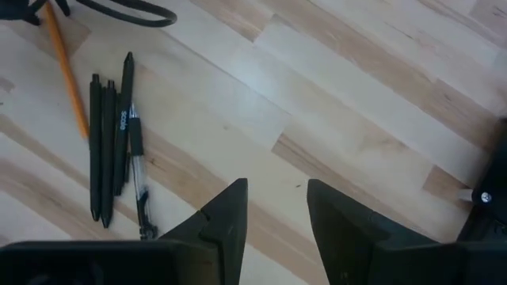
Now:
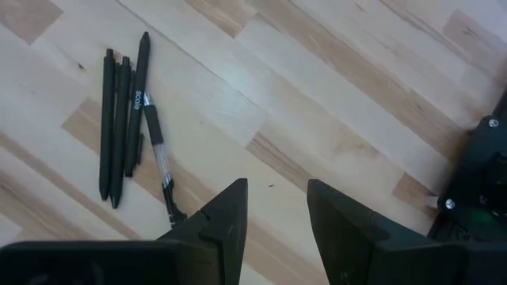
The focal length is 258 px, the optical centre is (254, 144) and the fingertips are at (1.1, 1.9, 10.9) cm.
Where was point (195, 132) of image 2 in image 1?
[220, 138]
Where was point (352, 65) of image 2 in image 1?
[374, 59]
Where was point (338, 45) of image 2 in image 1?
[359, 39]
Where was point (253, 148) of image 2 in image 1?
[279, 150]
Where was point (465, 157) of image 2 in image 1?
[501, 146]
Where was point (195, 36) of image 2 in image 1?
[216, 45]
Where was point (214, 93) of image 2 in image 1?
[237, 98]
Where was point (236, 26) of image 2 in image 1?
[255, 30]
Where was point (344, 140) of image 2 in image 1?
[370, 136]
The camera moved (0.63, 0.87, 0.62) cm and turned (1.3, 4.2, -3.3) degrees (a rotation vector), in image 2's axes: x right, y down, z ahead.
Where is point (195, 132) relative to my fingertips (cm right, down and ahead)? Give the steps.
In image 1: (220, 138)
Lens distortion: small
With the camera's turn undone = (220, 138) rotated by (-1.3, -4.2, 3.3) degrees = (201, 141)
Disparity in y = 141 - 132 = 9 px, too small to triangulate
Depth by eye: about 25.9 cm
Right of the camera = (x - centre x) * depth / focal length = (195 - 254) * 25.9 / 258 = -5.9 cm
Down from the camera = (y - centre y) * depth / focal length = (132 - 144) * 25.9 / 258 = -1.2 cm
From the fingertips = (right, down, depth) - fingertips = (-5.9, -1.2, 25.9) - (1.1, 1.9, 10.9) = (-7.0, -3.1, 15.0) cm
Would closing now pinch that exact spot? no
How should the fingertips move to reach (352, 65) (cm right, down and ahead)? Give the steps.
In image 1: (374, 59)
Lens distortion: small
With the camera's turn undone = (374, 59) rotated by (-1.3, -4.2, 3.3) degrees = (355, 74)
Disparity in y = 74 - 65 = 9 px, too small to triangulate
Depth by eye: about 29.2 cm
Right of the camera = (x - centre x) * depth / focal length = (352 - 254) * 29.2 / 258 = 11.1 cm
Down from the camera = (y - centre y) * depth / focal length = (65 - 144) * 29.2 / 258 = -8.9 cm
From the fingertips = (right, down, depth) - fingertips = (11.1, -8.9, 29.2) - (1.1, 1.9, 10.9) = (10.0, -10.8, 18.3) cm
Would closing now pinch that exact spot? no
